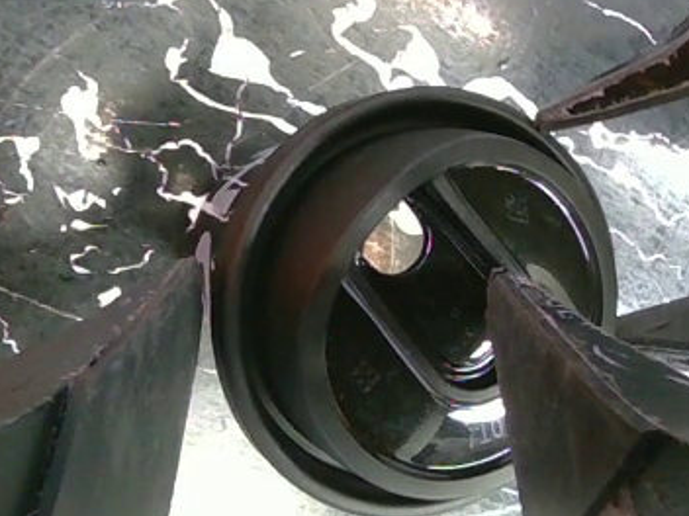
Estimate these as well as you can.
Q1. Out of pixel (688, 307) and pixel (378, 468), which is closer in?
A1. Pixel (378, 468).

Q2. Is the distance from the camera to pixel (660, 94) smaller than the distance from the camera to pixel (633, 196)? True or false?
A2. True.

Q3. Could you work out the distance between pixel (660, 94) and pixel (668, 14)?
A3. Approx. 19.2 centimeters.

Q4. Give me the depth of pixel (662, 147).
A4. Approx. 30.2 centimeters.

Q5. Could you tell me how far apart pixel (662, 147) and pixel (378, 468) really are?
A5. Approx. 22.0 centimeters.

